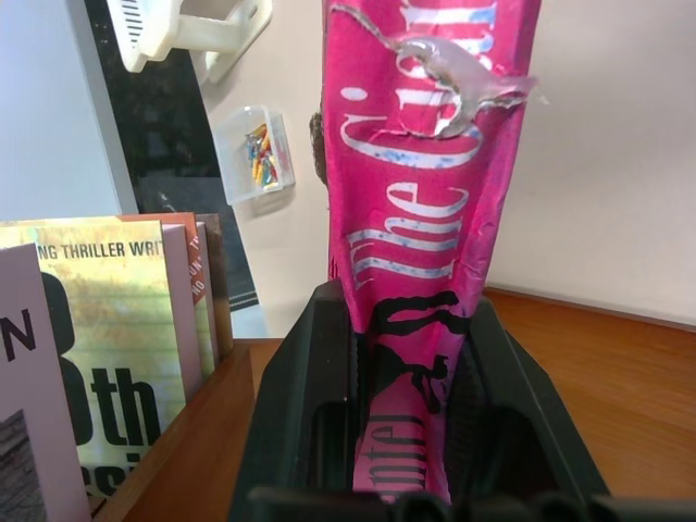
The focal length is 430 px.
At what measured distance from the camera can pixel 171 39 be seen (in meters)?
0.52

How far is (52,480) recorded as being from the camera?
0.11 metres

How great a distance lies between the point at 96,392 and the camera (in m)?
0.18

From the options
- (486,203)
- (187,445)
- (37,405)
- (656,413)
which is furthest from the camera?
(656,413)

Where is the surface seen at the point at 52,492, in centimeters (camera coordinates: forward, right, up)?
(11.0, -7.6, -5.9)

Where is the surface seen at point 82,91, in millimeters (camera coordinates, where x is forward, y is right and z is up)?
(719, -447, 293)

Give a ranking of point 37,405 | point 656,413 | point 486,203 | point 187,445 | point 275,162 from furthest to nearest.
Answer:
point 275,162 > point 656,413 > point 187,445 > point 37,405 > point 486,203

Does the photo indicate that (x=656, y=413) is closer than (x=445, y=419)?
No

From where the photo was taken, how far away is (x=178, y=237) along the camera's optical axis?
18.7cm

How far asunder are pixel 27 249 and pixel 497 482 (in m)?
0.12

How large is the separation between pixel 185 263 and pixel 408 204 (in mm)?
151

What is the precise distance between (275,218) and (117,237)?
0.35 m

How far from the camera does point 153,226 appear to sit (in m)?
0.17

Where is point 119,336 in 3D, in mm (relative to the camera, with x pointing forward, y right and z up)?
(173, -92, -30)

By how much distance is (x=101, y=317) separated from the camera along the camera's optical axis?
0.17 metres

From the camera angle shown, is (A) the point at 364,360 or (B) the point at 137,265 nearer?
(A) the point at 364,360

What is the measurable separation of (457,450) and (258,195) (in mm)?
491

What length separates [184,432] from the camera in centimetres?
16.1

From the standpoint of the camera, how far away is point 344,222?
0.211ft

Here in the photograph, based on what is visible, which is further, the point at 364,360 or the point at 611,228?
the point at 611,228

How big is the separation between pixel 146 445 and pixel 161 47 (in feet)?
1.73

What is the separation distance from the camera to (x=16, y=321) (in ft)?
0.34

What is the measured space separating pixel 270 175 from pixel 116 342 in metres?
0.34
